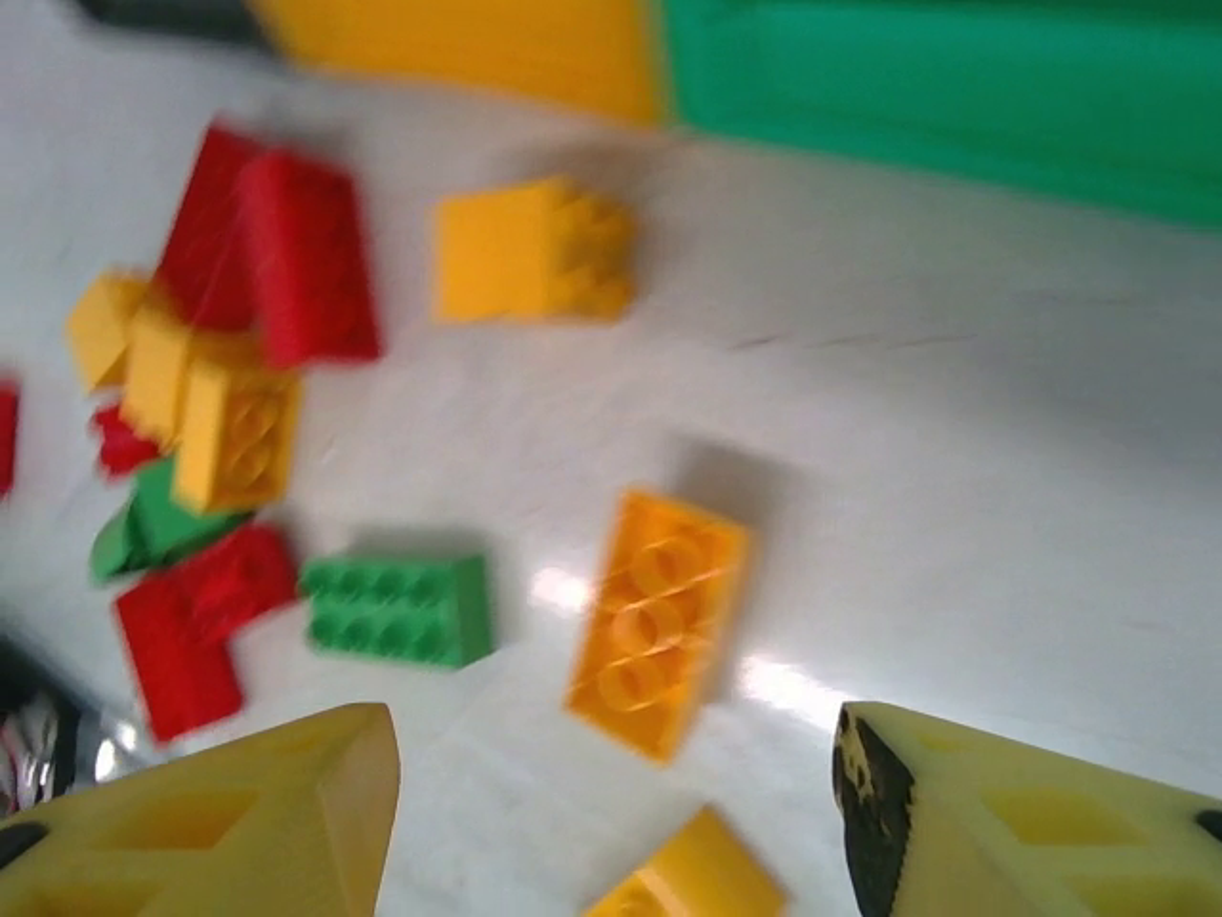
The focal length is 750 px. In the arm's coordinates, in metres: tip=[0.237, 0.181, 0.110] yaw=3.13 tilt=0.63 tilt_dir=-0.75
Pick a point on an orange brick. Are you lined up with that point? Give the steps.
Orange brick: pixel (657, 621)
Going straight down, the gripper lands at: (813, 585)
Gap right in the picture ~ -0.034 m
Gap up in the picture ~ -0.008 m
Picture right, in the arm's axes = (cos(yaw), sin(yaw)) = (cos(3.13), sin(3.13)) = (-1.000, 0.012)
Picture up, in the arm's axes = (-sin(yaw), cos(yaw)) = (-0.012, -1.000)
Move = gap right * picture right + gap up * picture up = -0.034 * (-1.000, 0.012) + (-0.008) * (-0.012, -1.000) = (0.034, 0.008) m
Target = tip + move = (0.237, 0.181) + (0.034, 0.008) = (0.271, 0.189) m
Length of the move = sqrt(0.034**2 + 0.008**2) = 0.035 m
Lined up (within 0.02 m)? 0.035 >= 0.02, so no
